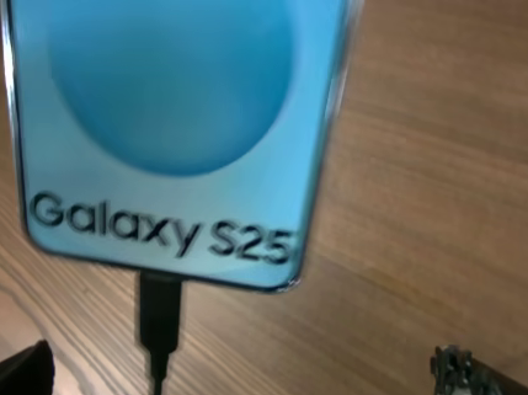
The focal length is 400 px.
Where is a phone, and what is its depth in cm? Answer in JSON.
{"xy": [176, 94], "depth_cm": 8.6}
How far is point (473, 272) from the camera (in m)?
0.34
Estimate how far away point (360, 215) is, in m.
0.39
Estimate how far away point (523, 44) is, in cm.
38.4
